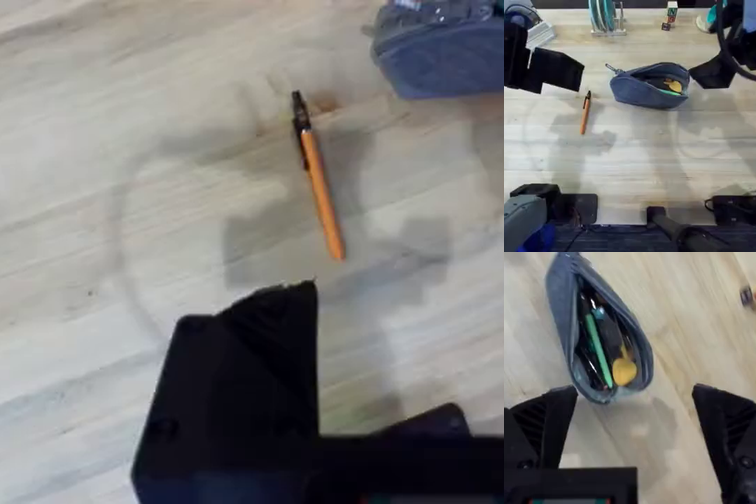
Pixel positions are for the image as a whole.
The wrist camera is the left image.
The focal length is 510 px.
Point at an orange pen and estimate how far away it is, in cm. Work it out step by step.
Pixel: (319, 177)
Opposite edges: (294, 93), (339, 258)
Size in the image = √((339 - 294)² + (258 - 93)²) = 171 px
Real size ≈ 14.3 cm
Distance from the camera = focal length · real size / size in the image = 510 · 14.3 / 171 = 42.6 cm
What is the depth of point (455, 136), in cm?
44.5
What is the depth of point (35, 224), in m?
0.414
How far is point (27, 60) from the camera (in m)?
0.396
